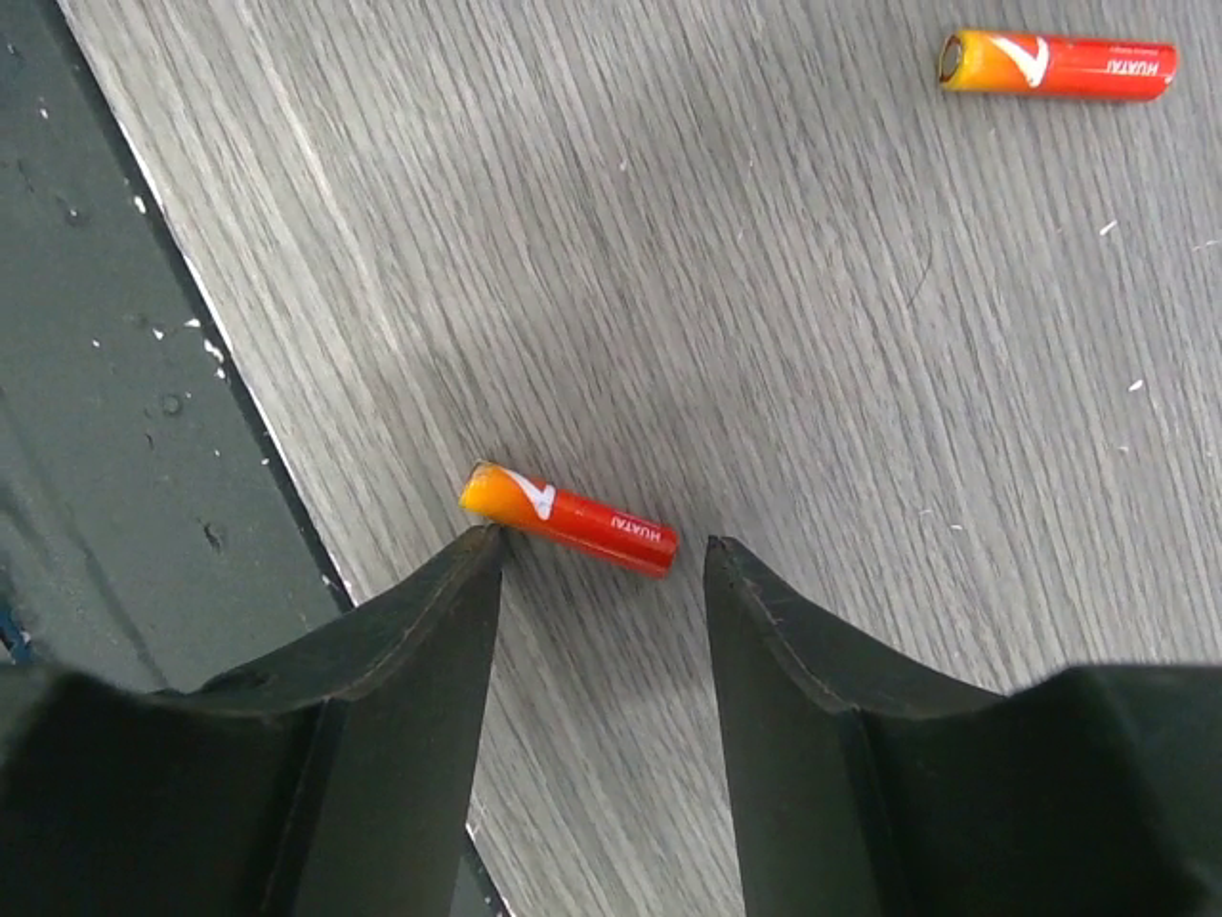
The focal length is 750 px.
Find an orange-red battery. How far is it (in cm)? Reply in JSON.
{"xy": [520, 501], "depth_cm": 14.4}
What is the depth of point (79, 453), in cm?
14.0
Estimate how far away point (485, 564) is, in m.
0.13
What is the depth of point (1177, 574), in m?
0.17
